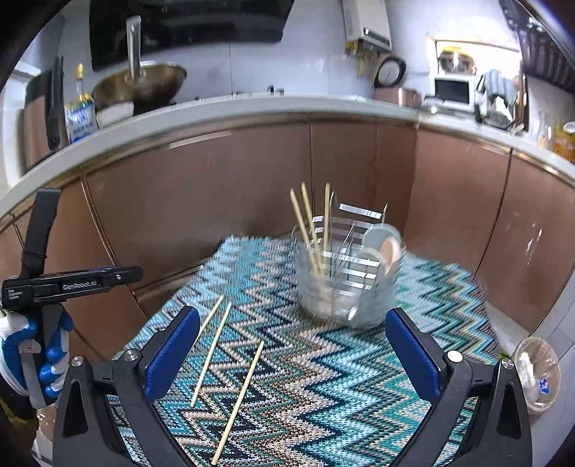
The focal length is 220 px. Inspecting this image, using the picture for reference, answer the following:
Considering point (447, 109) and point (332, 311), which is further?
point (447, 109)

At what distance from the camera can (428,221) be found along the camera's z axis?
91.3 cm

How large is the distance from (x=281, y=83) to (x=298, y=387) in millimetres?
1227

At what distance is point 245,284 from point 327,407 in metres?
0.27

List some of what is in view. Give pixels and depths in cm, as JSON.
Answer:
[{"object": "utensil holder", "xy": [345, 284], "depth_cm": 26.6}, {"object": "zigzag cloth", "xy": [359, 377], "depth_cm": 23.8}]

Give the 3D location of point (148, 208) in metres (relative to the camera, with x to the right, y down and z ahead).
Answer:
(-0.312, -0.077, 0.404)

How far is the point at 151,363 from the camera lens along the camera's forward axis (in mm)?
63

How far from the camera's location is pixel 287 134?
505 mm

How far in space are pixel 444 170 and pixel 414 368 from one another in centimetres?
97.5

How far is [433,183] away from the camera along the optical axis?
0.82 metres

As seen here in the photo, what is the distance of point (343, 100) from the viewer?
52.6 centimetres

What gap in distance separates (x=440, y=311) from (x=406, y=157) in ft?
2.45

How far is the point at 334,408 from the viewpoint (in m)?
0.20

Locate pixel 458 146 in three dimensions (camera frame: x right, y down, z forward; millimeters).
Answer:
(671, -397, 647)

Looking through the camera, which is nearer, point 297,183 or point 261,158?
point 261,158

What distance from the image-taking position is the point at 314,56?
3.014 ft

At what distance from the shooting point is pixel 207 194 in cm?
46.9
